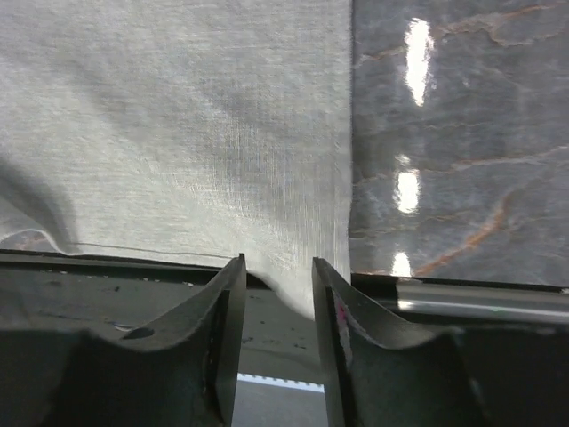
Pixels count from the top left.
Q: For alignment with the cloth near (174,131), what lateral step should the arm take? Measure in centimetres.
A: left 6.7
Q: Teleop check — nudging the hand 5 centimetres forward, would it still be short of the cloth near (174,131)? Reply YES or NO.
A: YES
